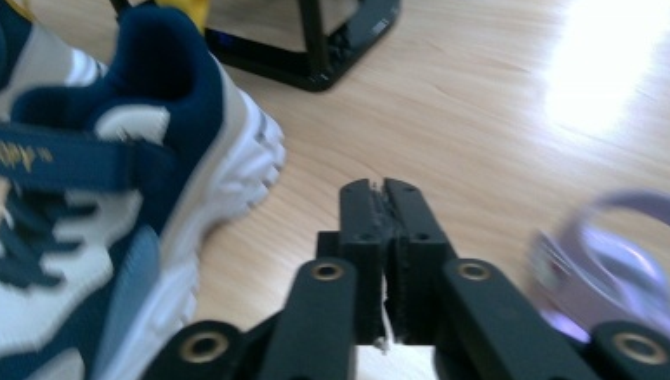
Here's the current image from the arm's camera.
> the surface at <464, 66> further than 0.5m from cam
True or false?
False
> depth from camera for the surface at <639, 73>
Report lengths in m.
Approximately 0.280m
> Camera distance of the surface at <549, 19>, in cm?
Approximately 34.1cm
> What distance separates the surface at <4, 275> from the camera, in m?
Approximately 0.146m
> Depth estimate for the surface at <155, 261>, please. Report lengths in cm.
Approximately 17.0cm
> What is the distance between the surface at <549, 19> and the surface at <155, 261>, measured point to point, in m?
Approximately 0.377m
